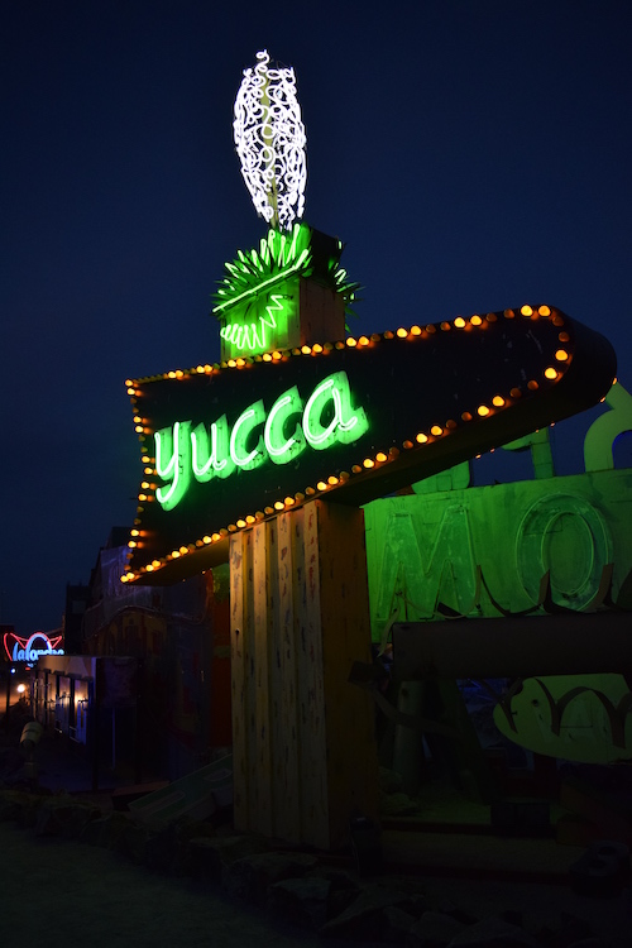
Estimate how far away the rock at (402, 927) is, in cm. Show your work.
Opposite edges: (399, 908), (399, 944)
True size ≈ 23.4 cm
Apparent size = 944 - 908 = 36 px
Focal length ≈ 750 px
Depth = focal length × true size / apparent size = 750 × 23.4 / 36 = 487.5 cm
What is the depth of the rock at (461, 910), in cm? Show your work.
Opposite edges: (437, 908), (479, 917)
True size ≈ 28.1 cm
Apparent size = √((479 - 437)² + (917 - 908)²) = 43 px
Depth = focal length × true size / apparent size = 750 × 28.1 / 43 = 490.1 cm
